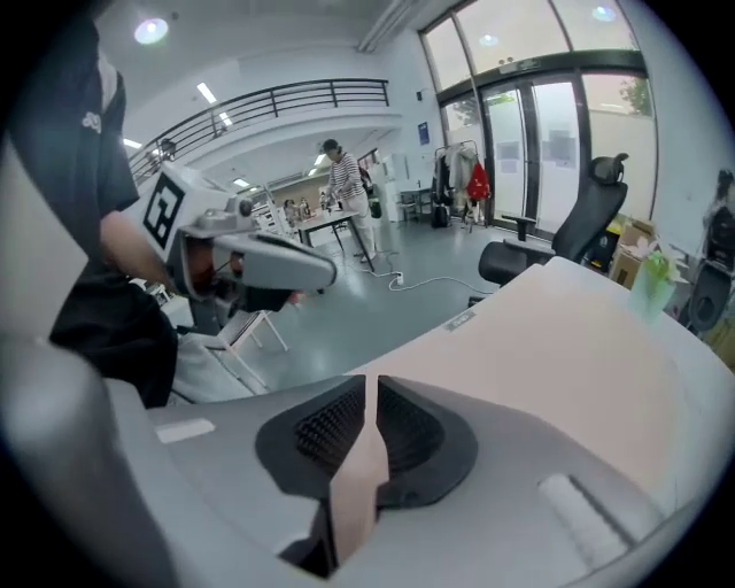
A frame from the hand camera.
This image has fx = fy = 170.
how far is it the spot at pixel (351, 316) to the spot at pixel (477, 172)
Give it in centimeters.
276.2
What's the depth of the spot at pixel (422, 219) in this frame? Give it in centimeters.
368.0
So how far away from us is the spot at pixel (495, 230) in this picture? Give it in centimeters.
250.7
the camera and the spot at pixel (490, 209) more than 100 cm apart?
Yep
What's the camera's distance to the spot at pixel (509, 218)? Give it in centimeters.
94.2
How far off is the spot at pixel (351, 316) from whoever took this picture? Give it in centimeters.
149.5
